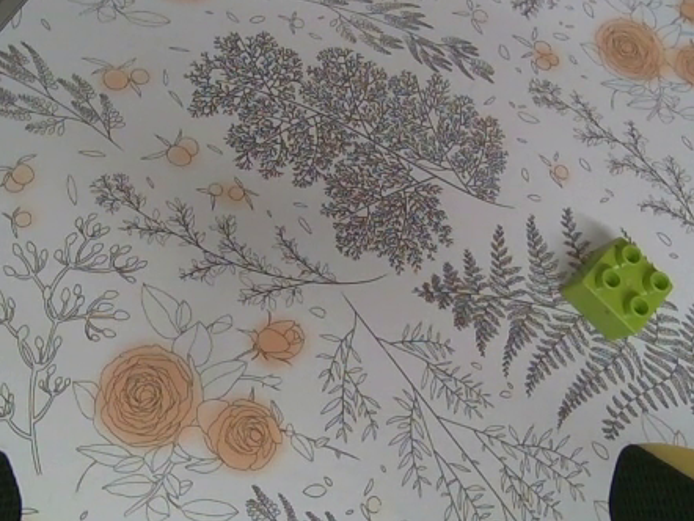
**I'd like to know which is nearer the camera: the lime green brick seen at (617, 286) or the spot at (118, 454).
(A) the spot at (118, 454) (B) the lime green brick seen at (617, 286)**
A

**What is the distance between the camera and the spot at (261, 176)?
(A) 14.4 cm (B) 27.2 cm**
B

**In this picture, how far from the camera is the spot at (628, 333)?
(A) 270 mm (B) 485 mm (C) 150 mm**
A

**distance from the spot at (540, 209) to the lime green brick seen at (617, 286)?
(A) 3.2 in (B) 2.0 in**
B

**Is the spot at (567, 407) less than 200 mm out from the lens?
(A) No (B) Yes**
A

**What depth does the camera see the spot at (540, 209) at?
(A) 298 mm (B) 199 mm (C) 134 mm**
A

